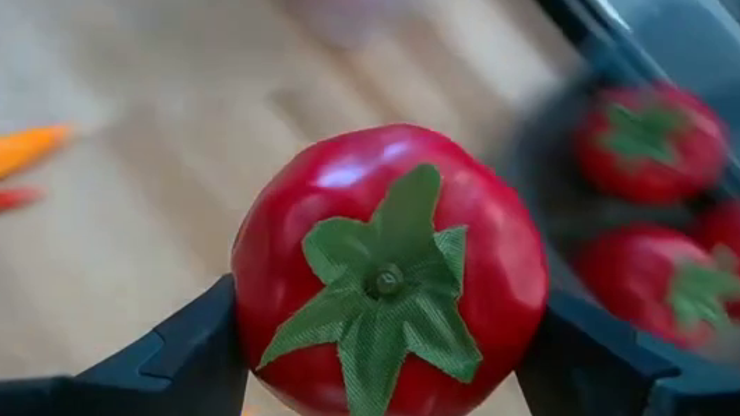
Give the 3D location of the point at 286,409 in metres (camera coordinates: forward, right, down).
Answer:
(0.243, -0.046, 0.111)

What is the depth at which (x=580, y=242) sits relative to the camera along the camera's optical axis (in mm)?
288

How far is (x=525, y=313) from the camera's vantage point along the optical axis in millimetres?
81

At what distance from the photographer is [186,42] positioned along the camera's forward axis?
0.259 meters

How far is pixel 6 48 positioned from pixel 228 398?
268 mm

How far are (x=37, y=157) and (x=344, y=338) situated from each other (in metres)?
0.241

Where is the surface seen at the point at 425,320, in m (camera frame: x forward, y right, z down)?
(0.074, 0.009, 0.018)

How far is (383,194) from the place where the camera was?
7.8 centimetres

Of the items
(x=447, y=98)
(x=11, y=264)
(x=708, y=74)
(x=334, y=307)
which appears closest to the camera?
(x=334, y=307)

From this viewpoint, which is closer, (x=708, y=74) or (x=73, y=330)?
(x=73, y=330)

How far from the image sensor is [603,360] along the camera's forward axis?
0.071 metres

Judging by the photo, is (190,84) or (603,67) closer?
(190,84)

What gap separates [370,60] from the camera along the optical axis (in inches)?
11.04

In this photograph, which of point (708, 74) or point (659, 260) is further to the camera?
point (708, 74)

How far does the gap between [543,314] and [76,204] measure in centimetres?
24.4

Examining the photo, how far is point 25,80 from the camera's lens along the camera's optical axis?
0.783ft

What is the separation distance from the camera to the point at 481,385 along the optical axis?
0.258 feet

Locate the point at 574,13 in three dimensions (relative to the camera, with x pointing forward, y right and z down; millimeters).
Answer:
(299, 131, -125)

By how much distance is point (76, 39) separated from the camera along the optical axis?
9.72 inches

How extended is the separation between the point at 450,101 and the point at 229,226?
0.154 metres

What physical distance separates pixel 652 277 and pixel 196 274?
23.6cm

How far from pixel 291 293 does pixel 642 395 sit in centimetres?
5.4

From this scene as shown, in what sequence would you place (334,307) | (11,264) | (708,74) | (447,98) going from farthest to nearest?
(708,74)
(447,98)
(11,264)
(334,307)
